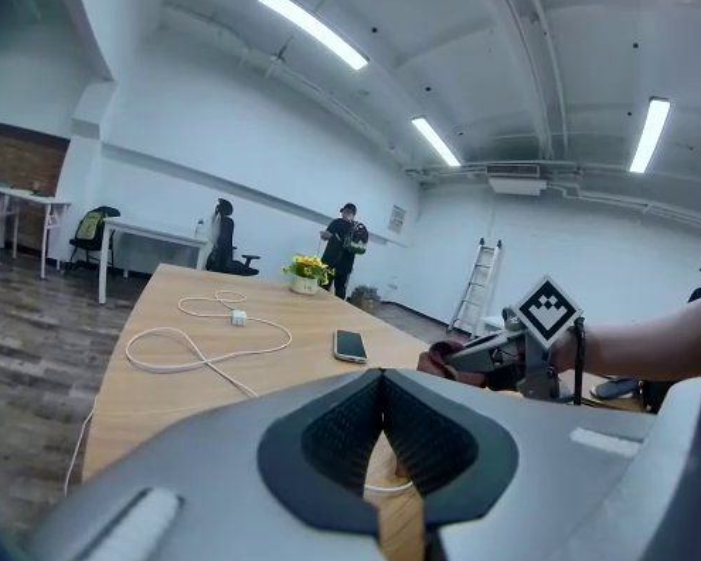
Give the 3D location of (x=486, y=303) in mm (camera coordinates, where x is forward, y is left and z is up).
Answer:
(3333, -2390, -448)

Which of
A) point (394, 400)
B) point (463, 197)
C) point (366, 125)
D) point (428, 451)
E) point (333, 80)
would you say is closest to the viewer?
point (428, 451)

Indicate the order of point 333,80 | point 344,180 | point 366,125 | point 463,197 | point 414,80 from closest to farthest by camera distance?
point 414,80, point 333,80, point 366,125, point 344,180, point 463,197

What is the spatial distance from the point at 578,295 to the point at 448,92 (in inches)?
141.52

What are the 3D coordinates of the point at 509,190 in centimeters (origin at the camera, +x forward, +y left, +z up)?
(293.6, -274.4, 156.9)

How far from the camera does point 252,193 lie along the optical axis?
9.000 feet

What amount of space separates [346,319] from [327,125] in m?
3.373

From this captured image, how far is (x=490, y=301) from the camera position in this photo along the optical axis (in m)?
3.287

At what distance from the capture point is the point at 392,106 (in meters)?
2.586

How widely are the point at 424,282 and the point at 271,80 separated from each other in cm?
442.2

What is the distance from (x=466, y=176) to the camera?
12.467 feet

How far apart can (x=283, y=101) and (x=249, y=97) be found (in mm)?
486

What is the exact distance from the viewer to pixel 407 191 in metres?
4.291

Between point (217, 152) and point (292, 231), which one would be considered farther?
point (292, 231)

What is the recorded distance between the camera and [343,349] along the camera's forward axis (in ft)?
1.677

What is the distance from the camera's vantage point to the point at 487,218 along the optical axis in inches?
136.68

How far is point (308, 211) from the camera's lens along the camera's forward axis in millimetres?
3303

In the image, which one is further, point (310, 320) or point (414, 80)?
point (414, 80)

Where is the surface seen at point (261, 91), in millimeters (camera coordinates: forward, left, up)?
(2200, 1282, 2479)

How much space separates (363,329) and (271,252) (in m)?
2.782

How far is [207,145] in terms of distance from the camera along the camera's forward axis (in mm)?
2124

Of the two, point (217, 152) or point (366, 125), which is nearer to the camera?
point (217, 152)

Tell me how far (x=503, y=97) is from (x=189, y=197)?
4.157 meters
